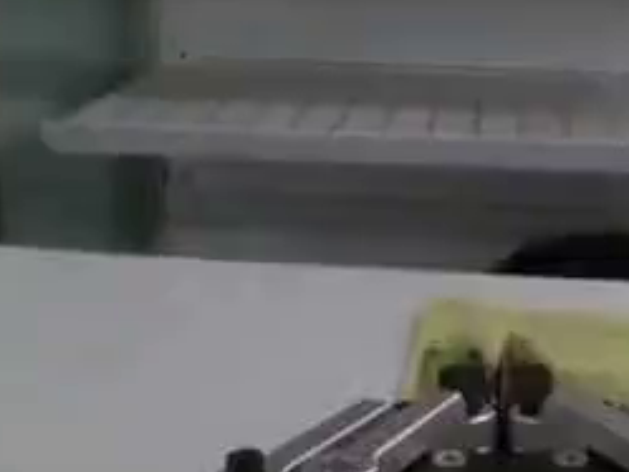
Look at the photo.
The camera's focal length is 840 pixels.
From the viewpoint of this photo, the surface at (382, 129) is 104 cm away.
distance from the surface at (71, 357) to the surface at (112, 377) is roughly 3 cm
Looking at the surface at (332, 319) and the surface at (54, 56), the one further back is the surface at (54, 56).
From the camera's viewpoint, the closer of the surface at (183, 97) and the surface at (112, 377) is the surface at (112, 377).
The surface at (246, 321) has a depth from the camera of 46 cm.
Going straight from the surface at (183, 97) to the surface at (246, 321) covers 79 cm.
The surface at (71, 357) has a depth from the camera of 43 cm.
